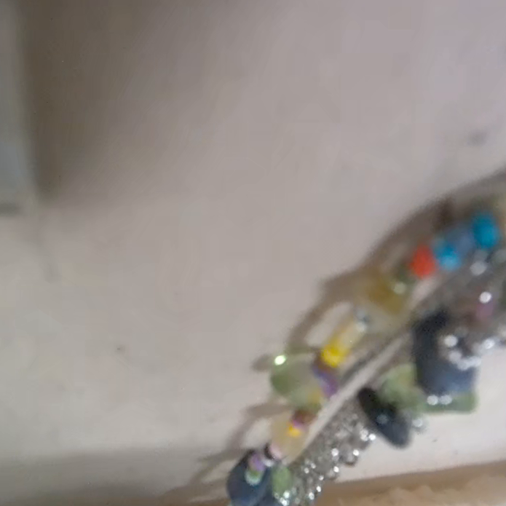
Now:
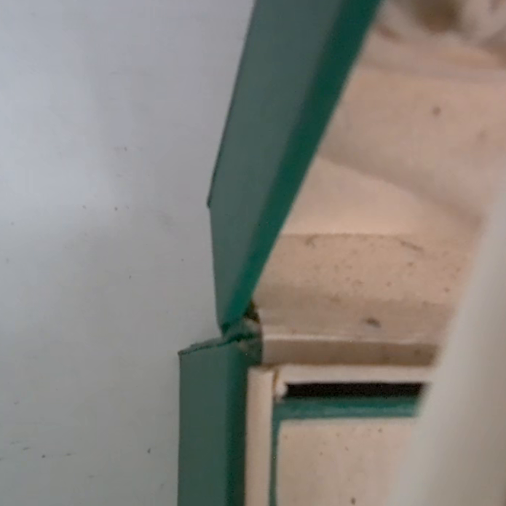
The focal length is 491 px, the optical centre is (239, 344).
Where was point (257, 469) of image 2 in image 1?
out of view
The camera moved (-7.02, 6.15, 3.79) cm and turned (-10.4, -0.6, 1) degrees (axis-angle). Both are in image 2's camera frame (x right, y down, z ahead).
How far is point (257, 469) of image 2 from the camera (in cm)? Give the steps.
In image 1: out of view, so can't triangulate
Depth by eye: about 8.3 cm
